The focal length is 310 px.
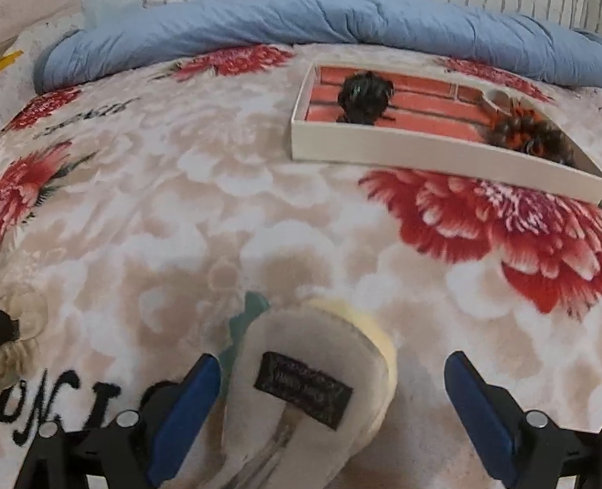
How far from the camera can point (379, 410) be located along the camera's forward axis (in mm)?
87

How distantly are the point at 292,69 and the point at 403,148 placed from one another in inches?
13.30

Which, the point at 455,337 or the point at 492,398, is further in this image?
the point at 455,337

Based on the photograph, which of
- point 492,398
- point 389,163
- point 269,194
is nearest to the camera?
point 492,398

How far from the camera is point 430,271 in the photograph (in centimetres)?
16.9

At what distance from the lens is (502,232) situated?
19.2cm

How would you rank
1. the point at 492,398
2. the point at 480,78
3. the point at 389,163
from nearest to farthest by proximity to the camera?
the point at 492,398 → the point at 389,163 → the point at 480,78

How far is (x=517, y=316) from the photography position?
0.470 feet

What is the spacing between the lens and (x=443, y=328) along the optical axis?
0.470ft

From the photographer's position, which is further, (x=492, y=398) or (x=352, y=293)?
(x=352, y=293)

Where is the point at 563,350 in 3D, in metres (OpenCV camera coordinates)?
(0.147, 0.058, 0.124)

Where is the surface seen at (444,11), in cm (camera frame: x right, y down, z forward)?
(36.3, -64.5, 61.3)

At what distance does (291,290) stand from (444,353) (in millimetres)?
84

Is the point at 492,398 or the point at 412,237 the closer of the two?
the point at 492,398

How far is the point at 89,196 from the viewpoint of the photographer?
23.4 centimetres

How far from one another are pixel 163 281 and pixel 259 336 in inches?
3.61

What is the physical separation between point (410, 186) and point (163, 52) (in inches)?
29.00

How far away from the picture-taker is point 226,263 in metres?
0.177

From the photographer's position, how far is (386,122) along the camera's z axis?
11.93 inches

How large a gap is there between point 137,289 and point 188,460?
0.100 m

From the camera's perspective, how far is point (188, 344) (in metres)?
0.142

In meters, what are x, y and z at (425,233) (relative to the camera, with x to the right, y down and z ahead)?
(0.079, -0.008, 0.190)

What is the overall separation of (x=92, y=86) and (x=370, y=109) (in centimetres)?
76.4
